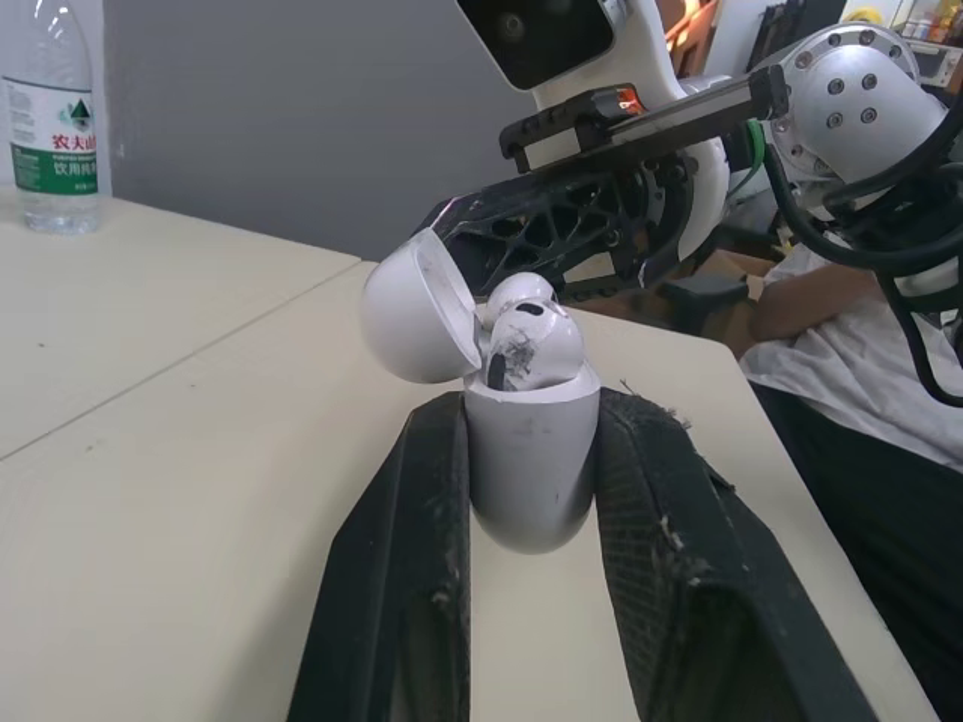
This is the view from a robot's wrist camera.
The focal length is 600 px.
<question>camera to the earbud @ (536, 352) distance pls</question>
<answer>around 81 mm</answer>
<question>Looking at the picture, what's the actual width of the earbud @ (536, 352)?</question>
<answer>around 13 mm</answer>
